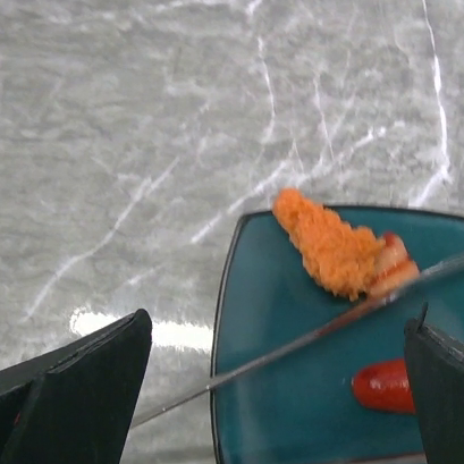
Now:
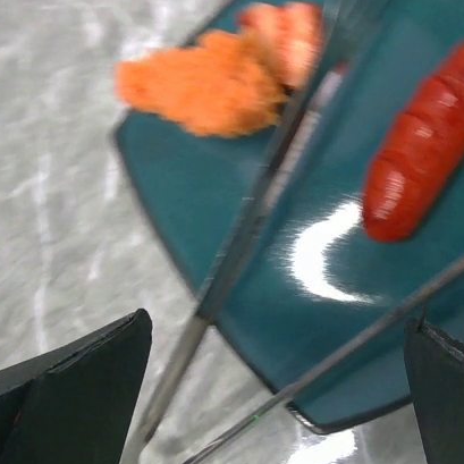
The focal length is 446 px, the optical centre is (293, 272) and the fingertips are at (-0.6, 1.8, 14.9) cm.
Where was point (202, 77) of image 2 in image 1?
[339, 245]
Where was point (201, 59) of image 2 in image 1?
[347, 235]
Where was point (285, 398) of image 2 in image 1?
out of view
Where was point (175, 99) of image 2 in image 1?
[313, 241]
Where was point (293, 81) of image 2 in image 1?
[374, 289]
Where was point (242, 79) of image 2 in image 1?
[360, 266]
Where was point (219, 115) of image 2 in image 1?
[334, 275]
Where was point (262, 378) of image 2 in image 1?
[218, 452]
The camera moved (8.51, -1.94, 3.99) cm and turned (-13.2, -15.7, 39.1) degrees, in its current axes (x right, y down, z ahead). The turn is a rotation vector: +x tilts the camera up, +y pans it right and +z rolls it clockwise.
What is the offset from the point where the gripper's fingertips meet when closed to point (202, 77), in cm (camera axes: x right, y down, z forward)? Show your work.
Match in image 1: (339, 245)
Lens distortion: small
Corrected for the turn = (339, 245) rotated by (13.2, 15.7, -39.1) degrees = (397, 72)
Shift in x = 397 - 202 = 195 px
Pixels from centre = 397 - 293 = 104 px
Depth = (focal length * move right - pixels from centre * move ahead) / shift = (446 * 8.51 - 104 * 3.99) / 195 = (3795.46 - 414.96) / 195 = 3380.5 / 195 = 17.3 cm
Right of the camera = (x - centre x) * depth / focal length = (202 - 293) * 17.3 / 446 = -3.5 cm
Down from the camera = (y - centre y) * depth / focal length = (77 - 272) * 17.3 / 446 = -7.6 cm
Offset = (right, down, depth) - fingertips = (-3.5, -7.6, 17.3) - (-0.6, 1.8, 14.9) = (-2.9, -9.4, 2.4) cm
Is that point where the fingertips would close? no
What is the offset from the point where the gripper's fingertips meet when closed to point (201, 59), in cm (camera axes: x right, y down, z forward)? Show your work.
Match in image 1: (347, 235)
Lens distortion: small
Corrected for the turn = (347, 235) rotated by (13.2, 15.7, -39.1) degrees = (398, 56)
Shift in x = 398 - 201 = 197 px
Pixels from centre = 398 - 293 = 105 px
Depth = (focal length * move right - pixels from centre * move ahead) / shift = (446 * 8.51 - 105 * 3.99) / 197 = (3795.46 - 418.95) / 197 = 3376.51 / 197 = 17.1 cm
Right of the camera = (x - centre x) * depth / focal length = (201 - 293) * 17.1 / 446 = -3.5 cm
Down from the camera = (y - centre y) * depth / focal length = (59 - 272) * 17.1 / 446 = -8.2 cm
Offset = (right, down, depth) - fingertips = (-3.5, -8.2, 17.1) - (-0.6, 1.8, 14.9) = (-2.9, -10.0, 2.2) cm
Is that point where the fingertips would close? no
